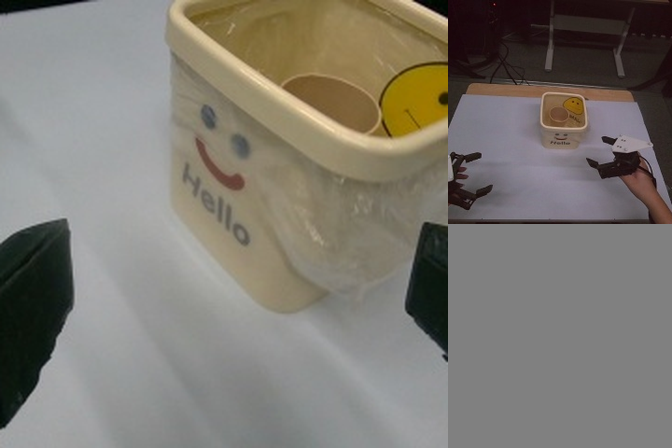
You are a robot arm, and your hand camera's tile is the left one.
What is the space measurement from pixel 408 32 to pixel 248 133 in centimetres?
15.2

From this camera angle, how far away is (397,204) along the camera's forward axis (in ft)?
0.621

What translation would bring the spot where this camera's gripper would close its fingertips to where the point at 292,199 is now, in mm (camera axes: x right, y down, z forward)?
(31, -19, 85)

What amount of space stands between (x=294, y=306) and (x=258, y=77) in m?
0.150

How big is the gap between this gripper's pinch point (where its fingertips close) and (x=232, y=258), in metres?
0.161

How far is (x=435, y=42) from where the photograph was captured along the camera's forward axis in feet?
0.862

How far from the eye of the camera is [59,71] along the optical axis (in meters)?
0.424

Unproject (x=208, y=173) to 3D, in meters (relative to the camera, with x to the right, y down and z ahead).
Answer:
(-0.010, -0.031, 0.249)

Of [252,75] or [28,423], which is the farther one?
[28,423]

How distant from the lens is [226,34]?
0.838 feet

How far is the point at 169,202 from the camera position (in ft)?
1.065

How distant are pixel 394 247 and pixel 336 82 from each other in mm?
152

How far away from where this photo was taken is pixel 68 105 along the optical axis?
38.8 cm

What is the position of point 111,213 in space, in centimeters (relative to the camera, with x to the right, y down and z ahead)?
(-8.7, -0.8, 30.7)

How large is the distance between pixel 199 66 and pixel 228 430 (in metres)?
0.194

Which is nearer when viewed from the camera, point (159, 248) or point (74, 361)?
point (74, 361)

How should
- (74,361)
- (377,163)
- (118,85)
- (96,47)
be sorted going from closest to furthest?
(377,163), (74,361), (118,85), (96,47)

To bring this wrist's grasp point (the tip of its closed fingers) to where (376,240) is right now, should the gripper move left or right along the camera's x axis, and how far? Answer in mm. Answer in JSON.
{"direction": "right", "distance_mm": 70}

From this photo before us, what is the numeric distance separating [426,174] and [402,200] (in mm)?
18

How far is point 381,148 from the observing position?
0.162 metres

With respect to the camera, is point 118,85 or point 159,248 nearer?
point 159,248

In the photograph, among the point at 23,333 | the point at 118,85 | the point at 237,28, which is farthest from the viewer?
the point at 118,85

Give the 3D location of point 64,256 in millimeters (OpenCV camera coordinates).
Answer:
(-35, 7, 86)

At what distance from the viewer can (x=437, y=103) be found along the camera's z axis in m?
0.274

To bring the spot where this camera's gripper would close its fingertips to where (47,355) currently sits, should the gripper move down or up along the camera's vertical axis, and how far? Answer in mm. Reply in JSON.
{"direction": "down", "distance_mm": 20}

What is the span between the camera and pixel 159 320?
257mm

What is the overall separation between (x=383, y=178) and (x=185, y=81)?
12.2cm
